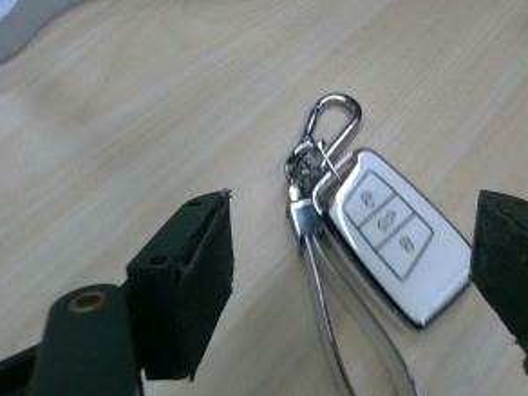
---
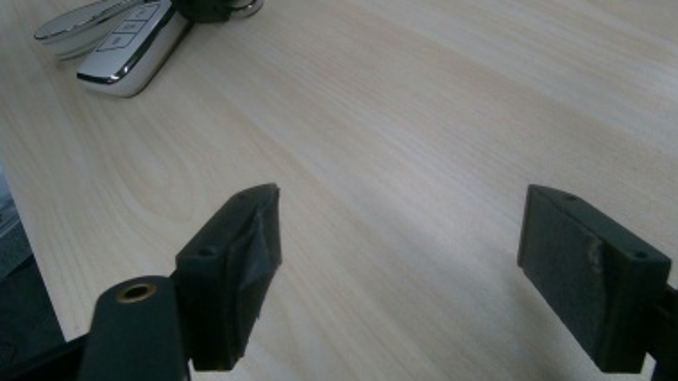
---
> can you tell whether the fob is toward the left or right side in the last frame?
left
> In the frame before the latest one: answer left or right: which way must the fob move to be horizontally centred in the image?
left
